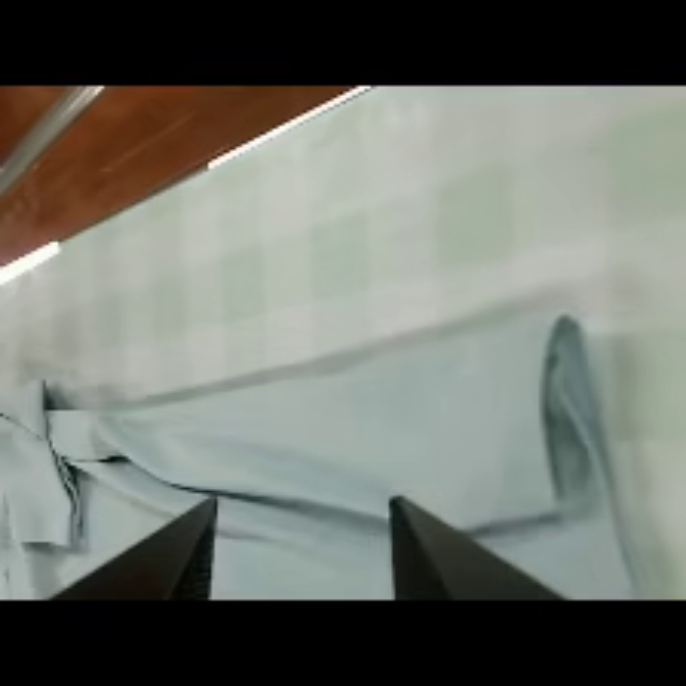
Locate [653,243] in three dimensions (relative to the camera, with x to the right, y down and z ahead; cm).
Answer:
(13.2, -5.1, 26.2)

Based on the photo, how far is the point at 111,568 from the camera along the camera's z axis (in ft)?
0.473

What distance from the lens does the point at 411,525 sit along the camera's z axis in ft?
0.564

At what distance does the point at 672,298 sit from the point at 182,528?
0.198 m

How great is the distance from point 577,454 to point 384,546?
0.379ft

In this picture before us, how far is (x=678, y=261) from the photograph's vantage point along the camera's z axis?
0.841ft

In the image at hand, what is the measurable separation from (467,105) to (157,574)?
10.30 inches

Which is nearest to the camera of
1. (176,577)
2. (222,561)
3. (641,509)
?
(176,577)

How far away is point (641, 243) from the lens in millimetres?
264

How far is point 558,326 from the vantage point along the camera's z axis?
28.8 centimetres

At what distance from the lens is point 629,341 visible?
0.269 m

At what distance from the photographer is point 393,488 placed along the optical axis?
13.80 inches

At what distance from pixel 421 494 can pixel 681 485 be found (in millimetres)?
115

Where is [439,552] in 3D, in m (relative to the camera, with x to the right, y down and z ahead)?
(0.031, 0.038, 0.155)

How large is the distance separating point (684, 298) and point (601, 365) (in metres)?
0.038

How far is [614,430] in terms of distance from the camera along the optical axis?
27.3cm

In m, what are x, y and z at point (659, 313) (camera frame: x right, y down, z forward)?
(0.134, -0.025, 0.261)

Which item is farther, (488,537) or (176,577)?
(488,537)

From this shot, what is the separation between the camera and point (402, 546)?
17.9cm

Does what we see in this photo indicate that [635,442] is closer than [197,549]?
No

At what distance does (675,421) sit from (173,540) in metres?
0.195

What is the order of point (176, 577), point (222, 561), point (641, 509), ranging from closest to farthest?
point (176, 577)
point (641, 509)
point (222, 561)

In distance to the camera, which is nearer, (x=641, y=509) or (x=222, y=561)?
(x=641, y=509)
